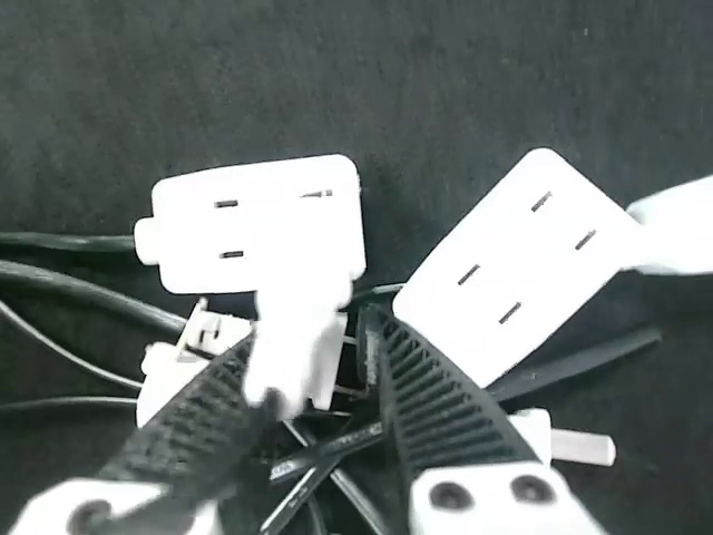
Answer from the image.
Input: How far is the surface at 508,327 from the surface at 169,127? I need it in metres.
Output: 0.10m
Input: How far is the surface at 119,229 from the surface at 606,233? I need it in metres.
Output: 0.12m
Input: How far is the surface at 406,472 from the surface at 633,326? I need it in metres.
Output: 0.08m
Input: Between the surface at 406,472 and the surface at 606,233, which is at greater depth?
Output: The surface at 606,233
Input: Which is further into the scene, the surface at 508,327 or the surface at 169,127?
Output: The surface at 169,127
Input: What is the depth value of the surface at 628,68? I need it in metres.
Output: 0.13m
